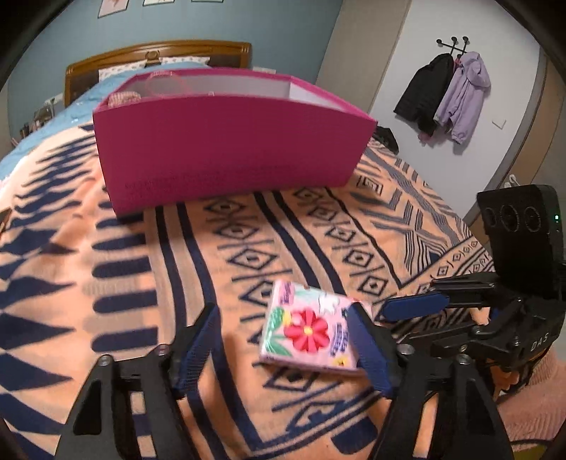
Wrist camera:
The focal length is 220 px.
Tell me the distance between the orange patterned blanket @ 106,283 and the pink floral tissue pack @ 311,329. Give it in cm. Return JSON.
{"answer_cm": 15.1}
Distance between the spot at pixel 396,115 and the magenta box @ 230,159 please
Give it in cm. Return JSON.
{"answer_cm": 175.1}
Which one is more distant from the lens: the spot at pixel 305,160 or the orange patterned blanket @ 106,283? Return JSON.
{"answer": "spot at pixel 305,160"}
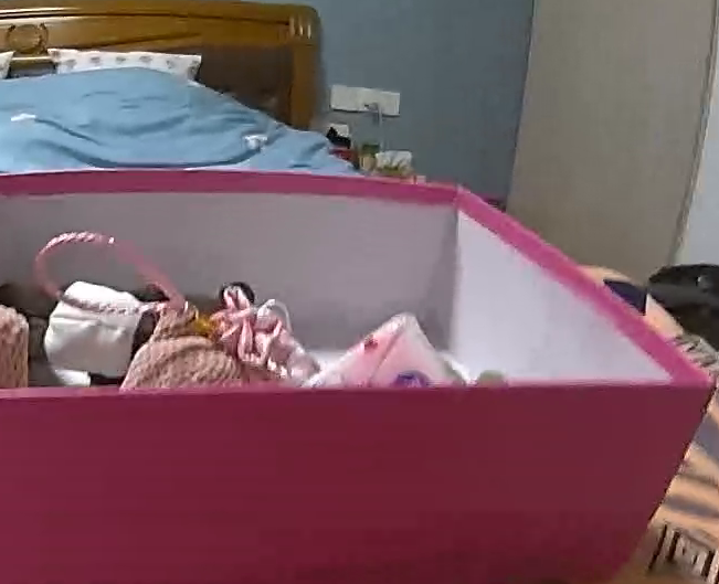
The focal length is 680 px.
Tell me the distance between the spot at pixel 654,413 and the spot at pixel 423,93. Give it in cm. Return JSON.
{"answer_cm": 228.5}
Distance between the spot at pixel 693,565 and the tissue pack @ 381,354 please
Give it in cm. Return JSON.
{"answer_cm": 21.9}
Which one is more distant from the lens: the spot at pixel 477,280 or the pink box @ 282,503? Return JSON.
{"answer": "spot at pixel 477,280"}
